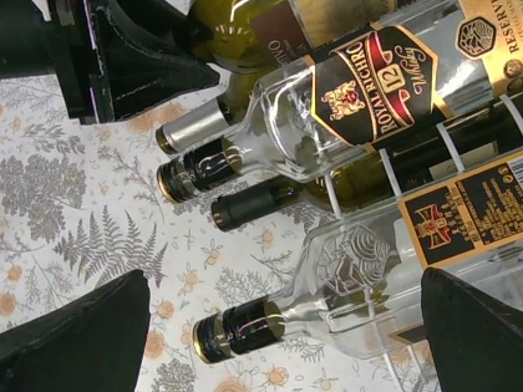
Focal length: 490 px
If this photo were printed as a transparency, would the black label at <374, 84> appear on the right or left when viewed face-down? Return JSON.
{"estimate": "left"}
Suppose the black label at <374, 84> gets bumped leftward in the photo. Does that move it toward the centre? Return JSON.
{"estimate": "yes"}
